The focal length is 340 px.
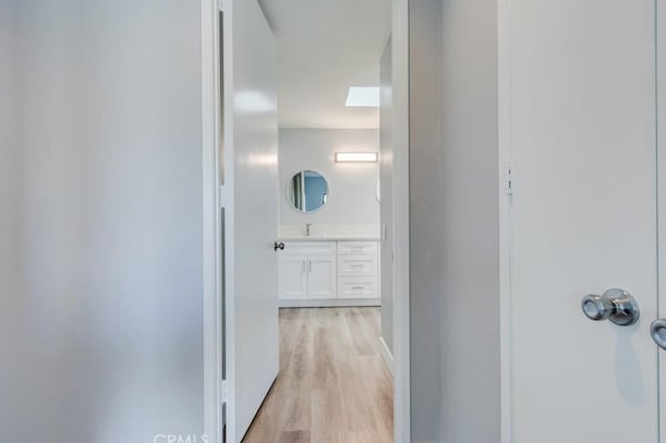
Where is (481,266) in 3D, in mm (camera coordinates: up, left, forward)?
(-152, -505, 1160)

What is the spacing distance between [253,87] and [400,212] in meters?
1.04

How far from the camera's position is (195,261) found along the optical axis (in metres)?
1.48

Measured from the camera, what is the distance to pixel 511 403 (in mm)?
978

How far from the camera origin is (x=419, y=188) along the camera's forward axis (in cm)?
151

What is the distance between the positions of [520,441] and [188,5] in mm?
1975

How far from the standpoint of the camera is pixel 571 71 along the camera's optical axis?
2.40 feet

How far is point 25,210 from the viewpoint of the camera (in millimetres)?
1443

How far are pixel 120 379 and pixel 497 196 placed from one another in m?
1.65

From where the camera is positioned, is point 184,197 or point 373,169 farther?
point 373,169

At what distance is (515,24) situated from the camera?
3.10 ft

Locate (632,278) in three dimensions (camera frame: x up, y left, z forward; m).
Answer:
(-0.10, -0.53, 0.60)

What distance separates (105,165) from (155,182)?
22cm

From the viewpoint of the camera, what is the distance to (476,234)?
3.89 ft

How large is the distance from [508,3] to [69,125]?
1.70 meters

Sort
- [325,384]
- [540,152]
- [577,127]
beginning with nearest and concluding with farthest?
[577,127] → [540,152] → [325,384]

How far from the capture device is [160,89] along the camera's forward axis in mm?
1471

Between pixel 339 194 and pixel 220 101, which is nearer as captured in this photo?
pixel 220 101

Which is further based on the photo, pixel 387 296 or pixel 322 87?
pixel 322 87

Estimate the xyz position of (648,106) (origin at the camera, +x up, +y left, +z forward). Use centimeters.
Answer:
(19, -53, 56)

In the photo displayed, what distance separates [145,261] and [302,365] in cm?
155

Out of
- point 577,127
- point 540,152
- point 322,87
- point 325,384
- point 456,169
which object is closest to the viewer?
point 577,127

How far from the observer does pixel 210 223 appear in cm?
146
